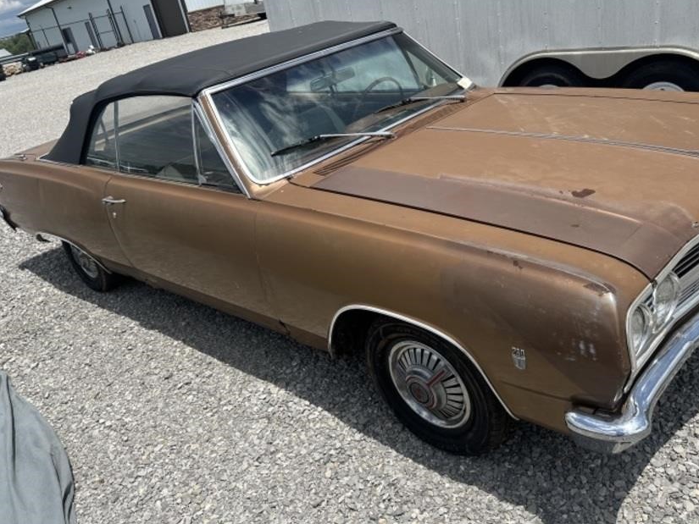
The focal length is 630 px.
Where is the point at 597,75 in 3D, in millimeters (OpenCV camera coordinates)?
(2032, -1526, 5025)

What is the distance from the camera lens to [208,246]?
3.15m

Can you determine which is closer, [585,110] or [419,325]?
[419,325]

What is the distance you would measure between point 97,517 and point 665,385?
7.99ft

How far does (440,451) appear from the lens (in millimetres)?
2731

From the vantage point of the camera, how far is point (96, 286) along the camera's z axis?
15.9 ft

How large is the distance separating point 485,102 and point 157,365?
2491 millimetres

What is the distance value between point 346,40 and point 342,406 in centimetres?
206

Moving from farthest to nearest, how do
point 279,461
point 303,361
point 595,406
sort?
point 303,361, point 279,461, point 595,406

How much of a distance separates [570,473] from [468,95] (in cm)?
226

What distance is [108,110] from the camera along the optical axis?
3.89 meters

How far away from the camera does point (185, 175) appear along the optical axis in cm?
332

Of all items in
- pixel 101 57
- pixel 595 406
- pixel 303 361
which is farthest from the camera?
pixel 101 57

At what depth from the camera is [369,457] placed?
2804 millimetres

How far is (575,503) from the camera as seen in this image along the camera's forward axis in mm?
2388

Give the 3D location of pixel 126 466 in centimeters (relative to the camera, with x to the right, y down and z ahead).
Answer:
(-108, 99, 315)

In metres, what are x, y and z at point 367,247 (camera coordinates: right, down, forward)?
(0.07, -0.06, 2.42)

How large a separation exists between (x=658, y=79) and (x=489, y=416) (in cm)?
365

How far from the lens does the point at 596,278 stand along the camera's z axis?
1.91 m

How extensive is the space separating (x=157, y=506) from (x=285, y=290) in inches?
43.4

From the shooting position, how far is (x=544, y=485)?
2481 mm

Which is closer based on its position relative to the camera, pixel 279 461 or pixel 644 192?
pixel 644 192
